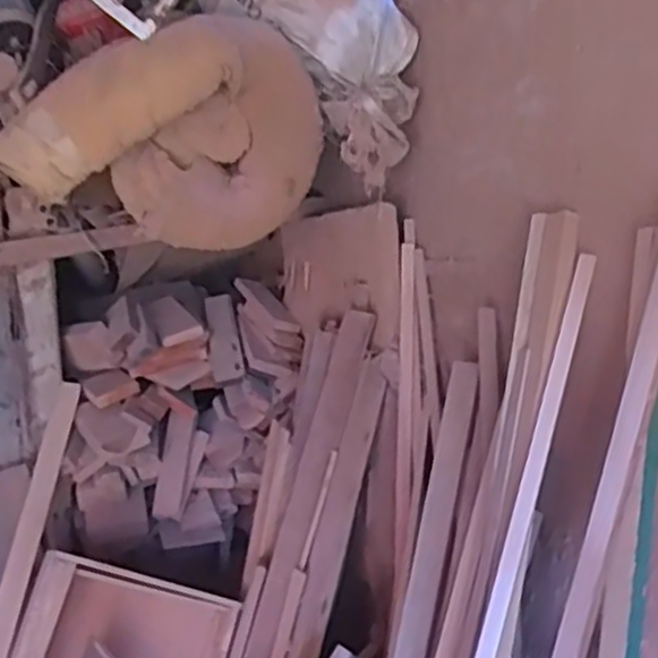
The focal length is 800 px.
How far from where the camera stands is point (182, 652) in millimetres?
1923

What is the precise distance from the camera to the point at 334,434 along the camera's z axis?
66.97 inches

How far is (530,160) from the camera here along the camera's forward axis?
139.7 centimetres

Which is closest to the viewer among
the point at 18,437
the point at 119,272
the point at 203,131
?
the point at 203,131

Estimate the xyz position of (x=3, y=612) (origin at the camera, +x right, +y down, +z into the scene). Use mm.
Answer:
(-730, 636, 1779)

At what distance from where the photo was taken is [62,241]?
200.2cm

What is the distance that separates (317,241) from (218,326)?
14.40 inches

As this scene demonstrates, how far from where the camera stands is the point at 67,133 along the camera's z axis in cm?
140.9

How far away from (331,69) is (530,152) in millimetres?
424

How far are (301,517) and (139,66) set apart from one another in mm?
944

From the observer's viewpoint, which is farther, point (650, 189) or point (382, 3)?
point (382, 3)

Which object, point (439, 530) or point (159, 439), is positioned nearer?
point (439, 530)

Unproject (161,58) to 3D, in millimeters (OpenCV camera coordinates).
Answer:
(-284, -459, 1365)

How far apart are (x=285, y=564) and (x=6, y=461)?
2.702ft

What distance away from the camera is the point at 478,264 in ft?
5.024

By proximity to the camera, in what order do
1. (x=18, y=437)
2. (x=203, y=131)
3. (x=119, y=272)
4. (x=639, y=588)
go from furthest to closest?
(x=119, y=272)
(x=18, y=437)
(x=203, y=131)
(x=639, y=588)

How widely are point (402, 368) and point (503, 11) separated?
706 millimetres

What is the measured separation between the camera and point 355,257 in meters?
1.834

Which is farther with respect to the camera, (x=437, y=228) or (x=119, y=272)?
(x=119, y=272)

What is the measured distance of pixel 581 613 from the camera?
3.485 ft

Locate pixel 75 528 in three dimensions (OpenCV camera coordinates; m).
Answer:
(-0.635, 0.499, 1.989)

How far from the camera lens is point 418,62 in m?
1.661

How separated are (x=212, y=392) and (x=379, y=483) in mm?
574
